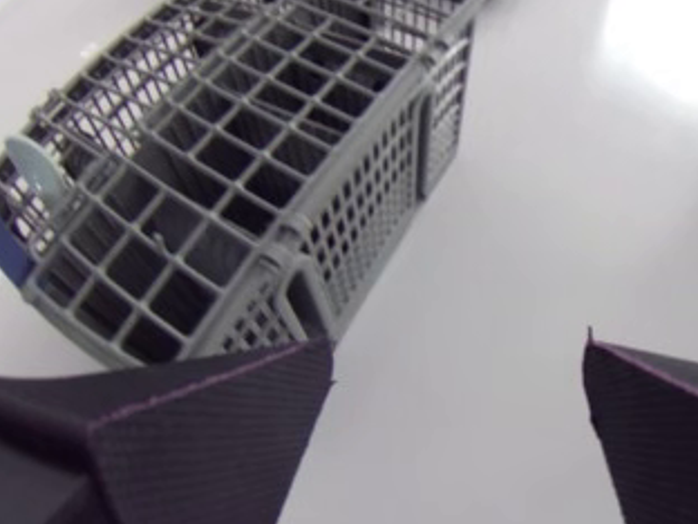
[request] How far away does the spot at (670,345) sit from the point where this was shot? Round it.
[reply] 9 inches
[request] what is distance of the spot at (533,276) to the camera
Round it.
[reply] 10 inches
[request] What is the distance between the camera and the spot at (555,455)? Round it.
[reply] 9 inches
